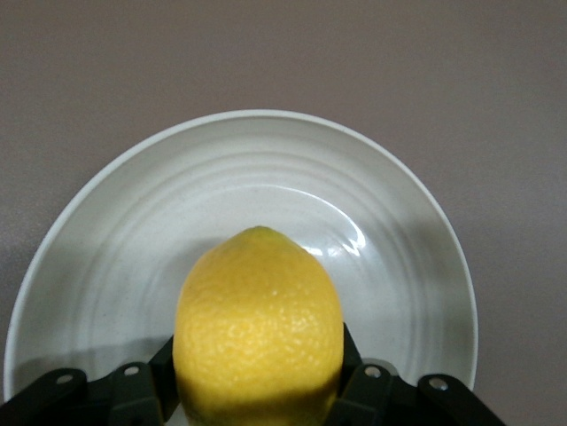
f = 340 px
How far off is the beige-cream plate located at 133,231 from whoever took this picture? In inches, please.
roughly 5.7 inches
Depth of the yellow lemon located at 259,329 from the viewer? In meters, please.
roughly 0.106 meters
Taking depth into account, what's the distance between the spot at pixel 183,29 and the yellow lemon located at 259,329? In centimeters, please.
roughly 14.8 centimeters
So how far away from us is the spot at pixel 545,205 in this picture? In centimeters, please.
roughly 21.9 centimeters
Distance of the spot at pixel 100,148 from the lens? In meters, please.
roughly 0.154 meters
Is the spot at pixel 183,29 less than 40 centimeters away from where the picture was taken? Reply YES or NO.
YES
